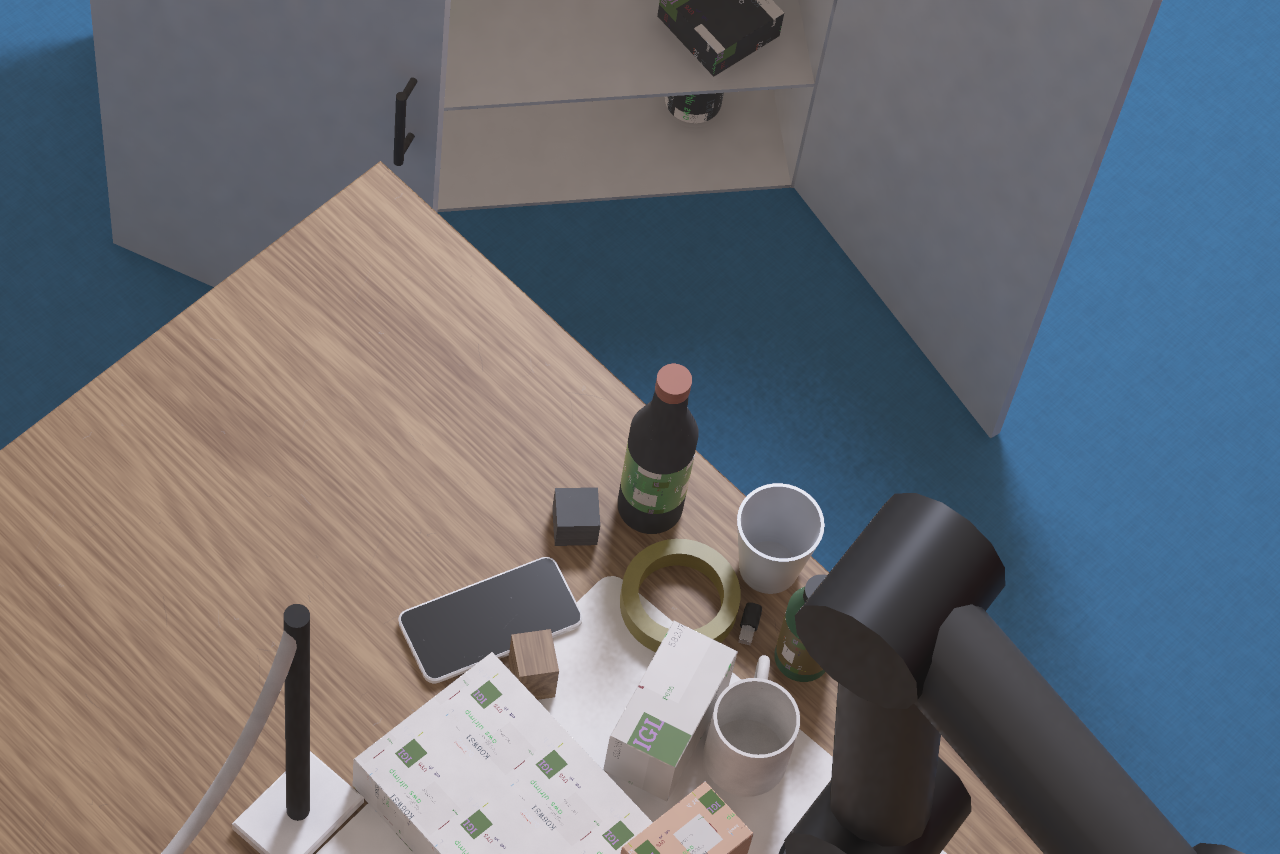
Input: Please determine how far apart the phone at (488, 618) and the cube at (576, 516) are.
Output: 0.4 feet.
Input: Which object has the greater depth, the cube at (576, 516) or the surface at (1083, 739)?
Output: The cube at (576, 516).
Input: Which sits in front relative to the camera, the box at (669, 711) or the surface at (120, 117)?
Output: The box at (669, 711).
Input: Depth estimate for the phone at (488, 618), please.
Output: 9.7 feet.
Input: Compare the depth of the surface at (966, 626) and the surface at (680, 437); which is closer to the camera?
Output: The surface at (966, 626).
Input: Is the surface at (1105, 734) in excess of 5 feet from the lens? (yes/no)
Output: Yes.
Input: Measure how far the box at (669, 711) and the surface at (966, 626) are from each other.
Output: 1.7 feet.
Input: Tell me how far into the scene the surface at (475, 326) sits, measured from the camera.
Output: 10.2 feet.
